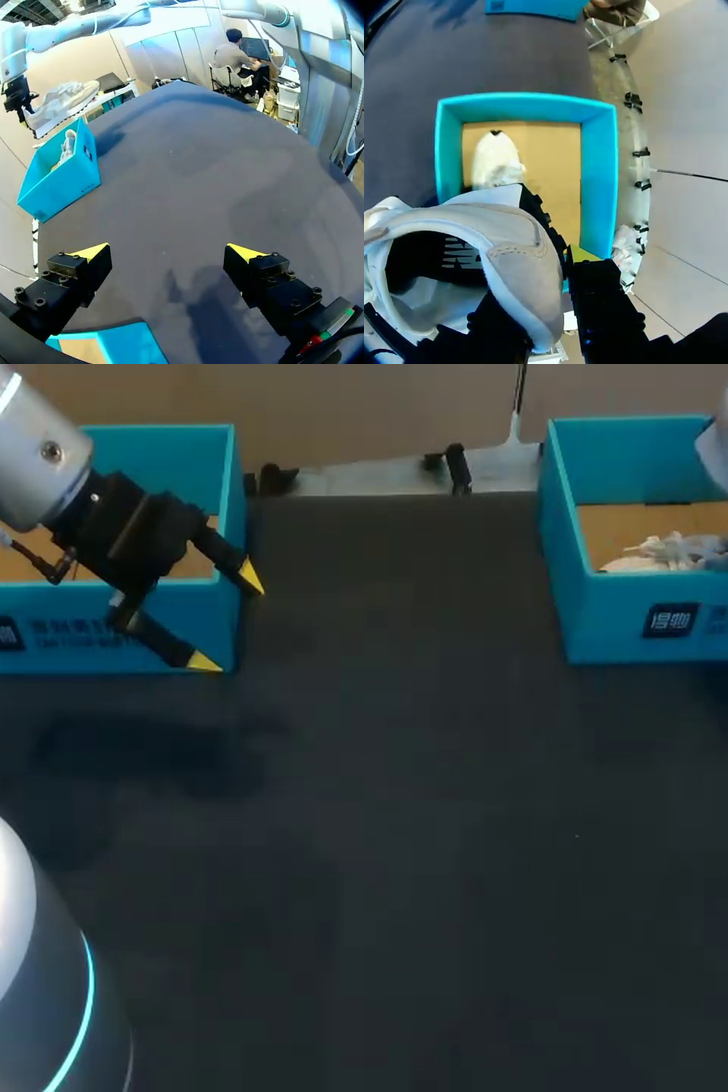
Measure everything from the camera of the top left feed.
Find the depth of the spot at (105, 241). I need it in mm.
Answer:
337 mm
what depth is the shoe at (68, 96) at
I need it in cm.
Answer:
35.1 cm
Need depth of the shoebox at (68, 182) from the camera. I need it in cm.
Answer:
39.3 cm
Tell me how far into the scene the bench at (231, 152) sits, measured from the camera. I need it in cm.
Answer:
43.1 cm
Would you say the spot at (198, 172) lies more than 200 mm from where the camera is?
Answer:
Yes
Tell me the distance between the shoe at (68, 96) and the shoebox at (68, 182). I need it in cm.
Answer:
27.2 cm
